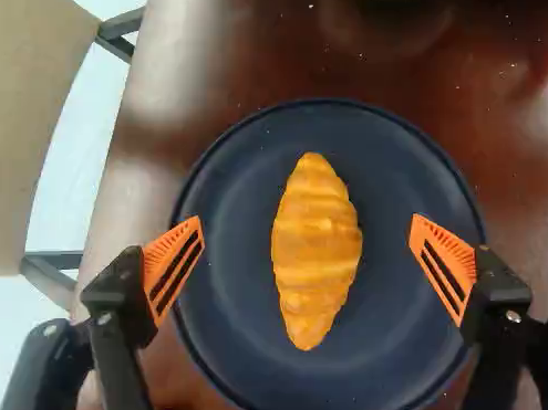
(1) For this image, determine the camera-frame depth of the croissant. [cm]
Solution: 18
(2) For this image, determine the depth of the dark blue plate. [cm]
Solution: 20
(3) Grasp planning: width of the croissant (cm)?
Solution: 7
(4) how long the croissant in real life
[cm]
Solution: 14
